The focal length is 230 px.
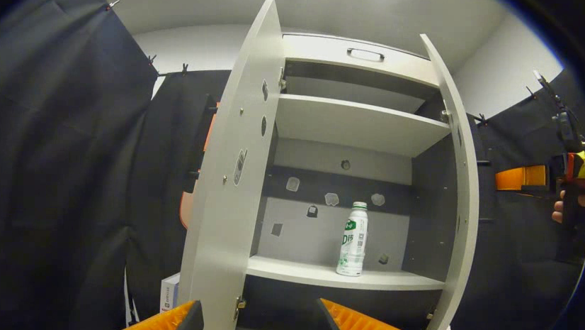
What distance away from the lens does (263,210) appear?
69.5cm

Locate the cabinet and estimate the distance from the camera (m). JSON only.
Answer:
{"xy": [357, 77], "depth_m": 0.647}

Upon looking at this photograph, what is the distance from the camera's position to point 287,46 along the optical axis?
59.1cm

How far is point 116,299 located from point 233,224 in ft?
2.962

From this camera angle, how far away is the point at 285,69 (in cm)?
65.2

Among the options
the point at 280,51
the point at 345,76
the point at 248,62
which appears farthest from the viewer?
the point at 345,76

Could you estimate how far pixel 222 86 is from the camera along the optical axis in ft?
3.476

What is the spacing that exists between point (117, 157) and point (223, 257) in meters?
0.809

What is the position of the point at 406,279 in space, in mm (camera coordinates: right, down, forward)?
(314, 319, 466)

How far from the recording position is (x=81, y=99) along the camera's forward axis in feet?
1.551

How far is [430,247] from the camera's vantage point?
529 millimetres

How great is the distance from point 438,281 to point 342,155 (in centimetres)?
55.8

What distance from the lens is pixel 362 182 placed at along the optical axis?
76.1 centimetres

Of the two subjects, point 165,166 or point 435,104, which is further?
point 165,166

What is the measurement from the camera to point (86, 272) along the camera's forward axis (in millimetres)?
470

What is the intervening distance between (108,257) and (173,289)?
498 mm

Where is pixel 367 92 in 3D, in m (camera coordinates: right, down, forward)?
(0.260, -0.284, 0.714)

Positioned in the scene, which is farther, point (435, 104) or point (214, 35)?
point (214, 35)
